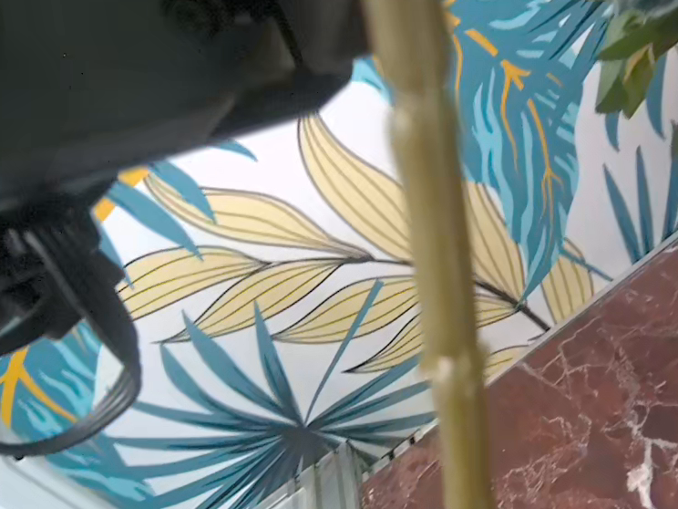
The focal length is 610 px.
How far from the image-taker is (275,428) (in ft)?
2.504

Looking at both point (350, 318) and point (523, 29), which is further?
point (350, 318)

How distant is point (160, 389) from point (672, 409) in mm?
541

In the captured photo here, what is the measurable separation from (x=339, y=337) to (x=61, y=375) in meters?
0.287

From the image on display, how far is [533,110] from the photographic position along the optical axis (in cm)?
66.1

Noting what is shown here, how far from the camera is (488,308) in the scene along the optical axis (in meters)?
0.728

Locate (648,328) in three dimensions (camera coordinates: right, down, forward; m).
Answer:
(0.308, 0.068, 0.558)

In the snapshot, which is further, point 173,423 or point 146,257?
point 173,423

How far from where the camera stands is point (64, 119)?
83mm

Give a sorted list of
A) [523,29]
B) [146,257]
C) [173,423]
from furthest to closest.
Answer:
1. [173,423]
2. [146,257]
3. [523,29]

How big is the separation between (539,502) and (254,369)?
0.364 metres

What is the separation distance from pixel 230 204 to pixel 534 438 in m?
0.376

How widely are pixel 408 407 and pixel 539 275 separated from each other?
22.6cm

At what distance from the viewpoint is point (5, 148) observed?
0.080m

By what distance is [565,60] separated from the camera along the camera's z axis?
2.122ft

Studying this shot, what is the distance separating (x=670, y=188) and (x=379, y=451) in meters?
0.480

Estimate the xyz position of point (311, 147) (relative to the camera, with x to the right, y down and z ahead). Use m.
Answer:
(-0.021, -0.100, 0.661)

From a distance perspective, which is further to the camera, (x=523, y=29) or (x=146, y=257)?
(x=146, y=257)

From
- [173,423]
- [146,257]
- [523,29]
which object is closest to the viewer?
[523,29]

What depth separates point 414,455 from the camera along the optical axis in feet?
2.176

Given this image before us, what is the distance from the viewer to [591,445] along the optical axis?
0.499m

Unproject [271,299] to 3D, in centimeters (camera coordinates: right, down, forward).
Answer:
(-6.7, 4.8, 71.0)

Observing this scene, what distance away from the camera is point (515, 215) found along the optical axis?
0.694m
